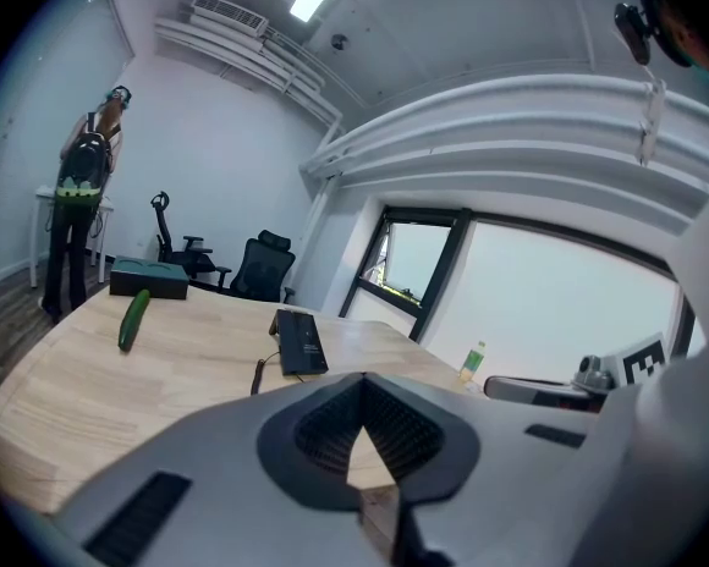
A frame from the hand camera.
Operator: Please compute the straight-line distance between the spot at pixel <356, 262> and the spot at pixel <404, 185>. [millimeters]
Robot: Close to 882 millimeters.
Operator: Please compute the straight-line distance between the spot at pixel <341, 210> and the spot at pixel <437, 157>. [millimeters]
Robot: Close to 1223 millimeters.
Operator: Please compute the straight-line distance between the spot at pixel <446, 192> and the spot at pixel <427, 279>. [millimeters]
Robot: Close to 775 millimeters.
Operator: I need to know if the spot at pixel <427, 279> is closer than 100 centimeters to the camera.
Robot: no
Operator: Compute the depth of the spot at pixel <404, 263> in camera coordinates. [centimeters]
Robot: Roughly 187.7 centimeters from the viewpoint.
